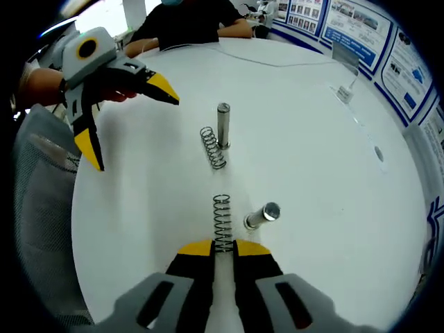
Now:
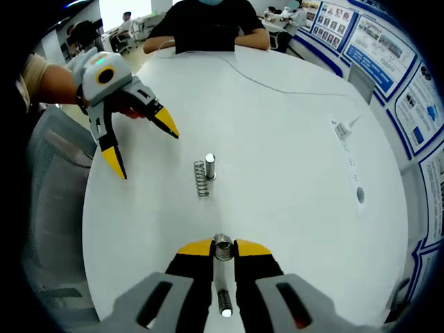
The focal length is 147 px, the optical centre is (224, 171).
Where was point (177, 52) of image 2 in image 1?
[161, 49]
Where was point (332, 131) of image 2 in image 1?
[334, 96]
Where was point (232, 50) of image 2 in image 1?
[217, 40]
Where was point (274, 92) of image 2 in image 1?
[268, 66]
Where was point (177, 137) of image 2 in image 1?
[177, 103]
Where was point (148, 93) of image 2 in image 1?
[136, 64]
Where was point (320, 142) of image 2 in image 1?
[327, 105]
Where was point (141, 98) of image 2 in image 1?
[129, 69]
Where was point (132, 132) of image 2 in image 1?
[121, 123]
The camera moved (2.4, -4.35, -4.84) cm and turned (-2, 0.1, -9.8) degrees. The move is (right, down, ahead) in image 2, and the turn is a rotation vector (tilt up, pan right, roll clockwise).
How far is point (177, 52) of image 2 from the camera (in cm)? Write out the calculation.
Match in image 1: (161, 49)
Lens distortion: too large to triangulate
Depth ≈ 38.6 cm
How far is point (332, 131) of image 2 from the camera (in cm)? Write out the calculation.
Match in image 1: (334, 96)
Lens distortion: too large to triangulate
Depth ≈ 29.8 cm
